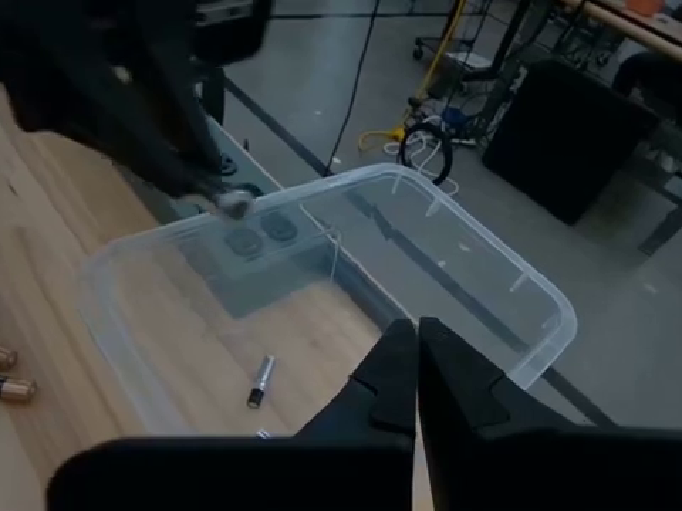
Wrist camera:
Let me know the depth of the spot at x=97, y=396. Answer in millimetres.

Close to 334 millimetres.

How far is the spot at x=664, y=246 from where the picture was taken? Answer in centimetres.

Roughly 230.5 centimetres.

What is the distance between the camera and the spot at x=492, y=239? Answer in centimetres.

I'd say 33.1 centimetres.

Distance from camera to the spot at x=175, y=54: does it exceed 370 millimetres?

nope

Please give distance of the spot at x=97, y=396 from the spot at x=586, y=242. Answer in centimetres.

About 226.9 centimetres apart.

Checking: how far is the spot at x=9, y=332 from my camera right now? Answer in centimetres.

Somewhere near 35.0 centimetres.

